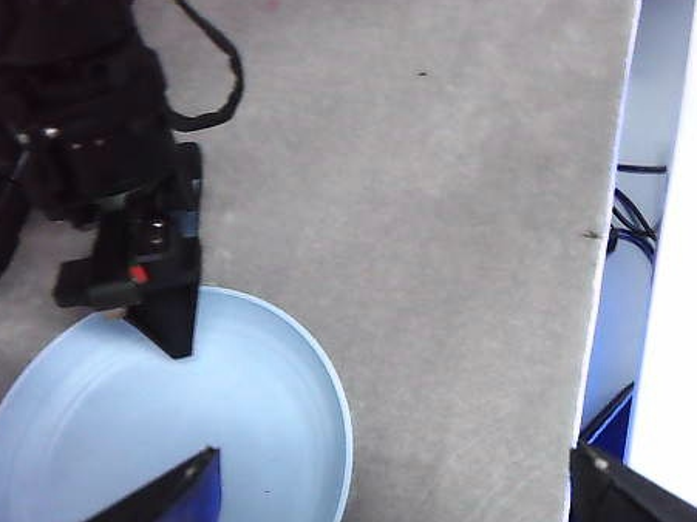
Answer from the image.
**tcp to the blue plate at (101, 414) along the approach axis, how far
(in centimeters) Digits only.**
23.8

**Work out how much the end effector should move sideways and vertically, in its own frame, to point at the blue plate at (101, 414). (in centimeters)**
left 16.6, down 11.3

